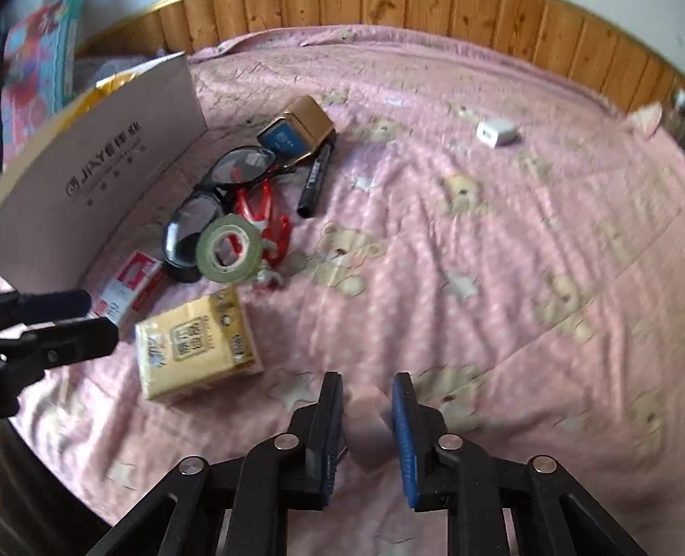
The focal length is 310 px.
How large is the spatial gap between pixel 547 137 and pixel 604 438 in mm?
385

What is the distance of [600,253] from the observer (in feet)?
0.72

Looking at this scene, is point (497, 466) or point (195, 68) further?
point (195, 68)

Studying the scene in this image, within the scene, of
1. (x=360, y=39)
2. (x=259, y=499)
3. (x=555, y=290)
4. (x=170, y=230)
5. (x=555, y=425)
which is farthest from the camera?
(x=360, y=39)

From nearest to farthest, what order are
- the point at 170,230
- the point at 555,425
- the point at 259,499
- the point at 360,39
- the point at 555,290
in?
the point at 259,499 < the point at 555,425 < the point at 555,290 < the point at 170,230 < the point at 360,39

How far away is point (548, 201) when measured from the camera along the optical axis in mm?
257

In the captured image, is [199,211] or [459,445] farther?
[199,211]

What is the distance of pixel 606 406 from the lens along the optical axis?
14.3 cm

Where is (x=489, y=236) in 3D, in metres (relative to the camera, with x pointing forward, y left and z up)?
(0.232, -0.118, 0.035)

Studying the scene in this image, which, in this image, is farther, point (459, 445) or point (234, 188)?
point (234, 188)

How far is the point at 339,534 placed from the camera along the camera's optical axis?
0.397 ft

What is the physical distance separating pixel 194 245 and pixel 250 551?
23.1 centimetres

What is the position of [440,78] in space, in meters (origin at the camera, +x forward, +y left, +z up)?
(0.443, -0.161, 0.349)

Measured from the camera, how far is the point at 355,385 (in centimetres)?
17.1

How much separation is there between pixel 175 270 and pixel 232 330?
8.9 centimetres

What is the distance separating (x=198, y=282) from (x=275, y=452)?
181mm

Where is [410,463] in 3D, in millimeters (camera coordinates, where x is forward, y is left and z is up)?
(69, -17, -47)

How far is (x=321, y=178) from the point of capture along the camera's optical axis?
26.8 centimetres

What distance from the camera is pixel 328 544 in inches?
4.64

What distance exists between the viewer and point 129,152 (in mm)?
254

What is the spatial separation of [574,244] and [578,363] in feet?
0.39

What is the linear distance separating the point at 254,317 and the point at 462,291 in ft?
0.46

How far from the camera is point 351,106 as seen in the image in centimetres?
36.8
